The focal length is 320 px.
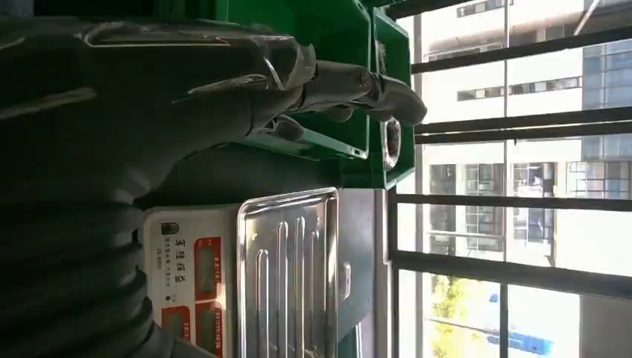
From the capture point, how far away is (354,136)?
0.594m

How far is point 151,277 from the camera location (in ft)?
1.037

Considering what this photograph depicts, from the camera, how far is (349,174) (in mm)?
778
